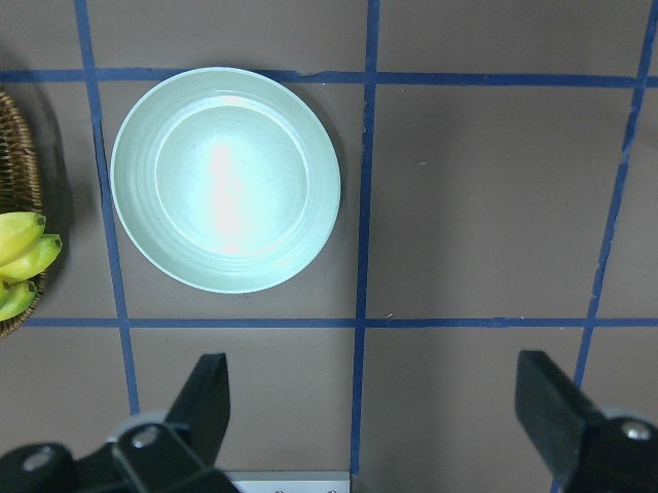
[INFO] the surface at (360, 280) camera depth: 476 millimetres.
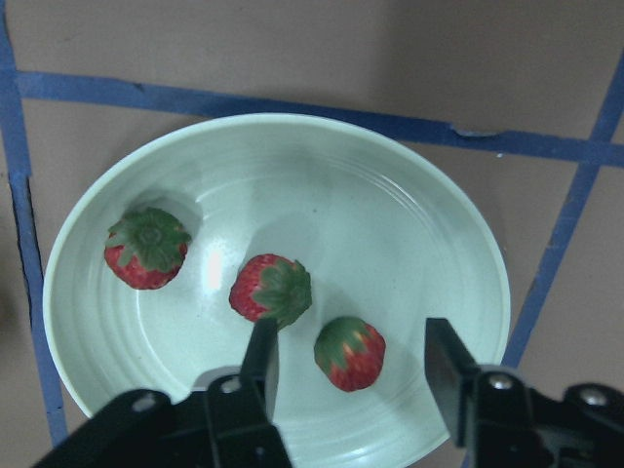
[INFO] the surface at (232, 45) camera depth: 167 millimetres.
